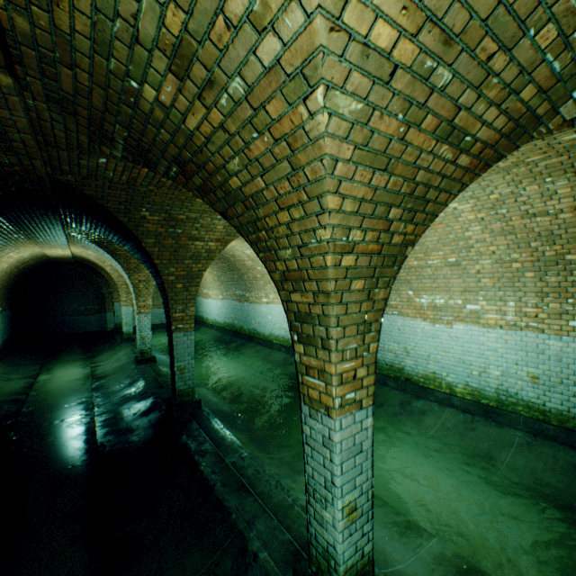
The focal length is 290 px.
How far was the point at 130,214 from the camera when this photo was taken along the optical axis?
15.9 feet

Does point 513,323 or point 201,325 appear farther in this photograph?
point 201,325

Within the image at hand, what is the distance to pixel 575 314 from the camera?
185 inches

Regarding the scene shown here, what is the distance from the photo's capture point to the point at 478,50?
1427 mm

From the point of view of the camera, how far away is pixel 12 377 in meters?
10.4

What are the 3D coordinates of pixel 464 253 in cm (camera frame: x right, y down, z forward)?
(352, -69, 573)

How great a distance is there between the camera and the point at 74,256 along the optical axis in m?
14.1

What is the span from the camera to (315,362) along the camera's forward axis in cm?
237

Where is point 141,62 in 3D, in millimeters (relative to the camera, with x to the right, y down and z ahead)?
(-825, -1271, 1624)

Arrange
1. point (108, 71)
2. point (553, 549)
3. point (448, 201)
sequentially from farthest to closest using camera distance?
1. point (553, 549)
2. point (448, 201)
3. point (108, 71)

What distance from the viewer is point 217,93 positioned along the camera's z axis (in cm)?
159

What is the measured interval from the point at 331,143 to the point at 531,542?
529 centimetres

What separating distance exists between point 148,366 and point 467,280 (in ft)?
33.0

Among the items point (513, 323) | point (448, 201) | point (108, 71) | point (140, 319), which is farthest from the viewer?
point (140, 319)

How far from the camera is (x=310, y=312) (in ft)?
7.59

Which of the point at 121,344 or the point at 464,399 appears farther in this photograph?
the point at 121,344

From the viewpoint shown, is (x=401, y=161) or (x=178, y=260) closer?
(x=401, y=161)

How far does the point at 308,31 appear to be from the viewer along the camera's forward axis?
1116mm

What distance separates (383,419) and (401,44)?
685 cm

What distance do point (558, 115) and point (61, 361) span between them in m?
17.2

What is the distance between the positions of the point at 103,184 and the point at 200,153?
9.18 feet

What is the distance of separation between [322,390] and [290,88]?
6.68 ft

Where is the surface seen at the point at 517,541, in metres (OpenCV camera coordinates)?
(2.90, 3.19, 3.63)
